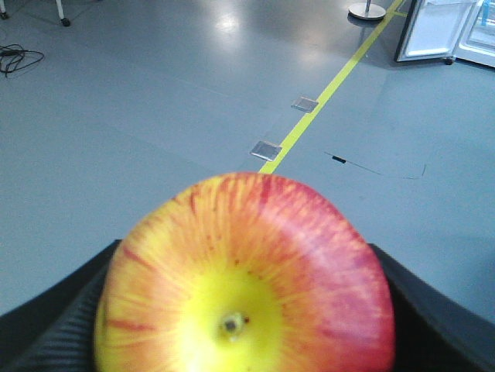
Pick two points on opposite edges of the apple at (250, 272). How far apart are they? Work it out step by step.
Actual span ≈ 6.6 cm
Endpoints: (107, 272), (382, 272)
Span in the image = 382 - 107 = 275 px
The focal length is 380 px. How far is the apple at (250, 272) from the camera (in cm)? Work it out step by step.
Distance from the camera = focal length · actual span / span in the image = 380 · 6.6 / 275 = 9.1 cm
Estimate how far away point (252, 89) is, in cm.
218.8
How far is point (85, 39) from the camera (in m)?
2.57
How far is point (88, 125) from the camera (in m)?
1.92
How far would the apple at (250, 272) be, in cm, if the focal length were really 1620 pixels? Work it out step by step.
Distance from the camera = focal length · actual span / span in the image = 1620 · 6.6 / 275 = 38.9 cm
